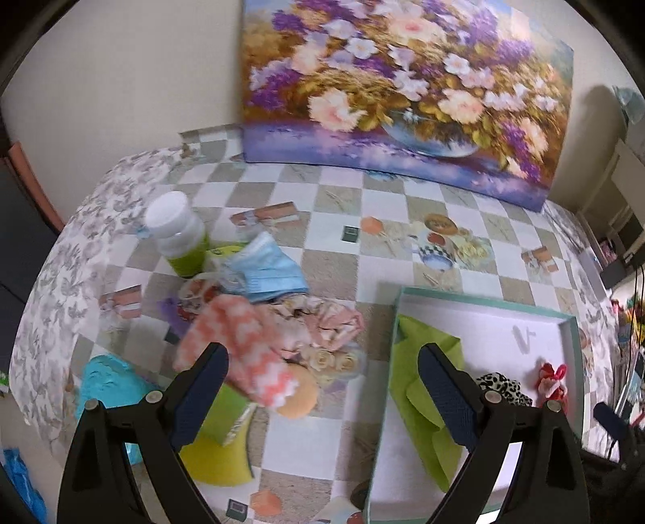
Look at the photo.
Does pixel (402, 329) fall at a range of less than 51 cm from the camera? Yes
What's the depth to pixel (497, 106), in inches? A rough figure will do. 10
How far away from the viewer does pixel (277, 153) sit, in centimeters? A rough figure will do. 38
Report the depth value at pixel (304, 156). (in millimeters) 381
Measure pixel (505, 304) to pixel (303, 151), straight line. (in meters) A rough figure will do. 0.37
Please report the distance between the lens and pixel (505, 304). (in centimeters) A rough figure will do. 23
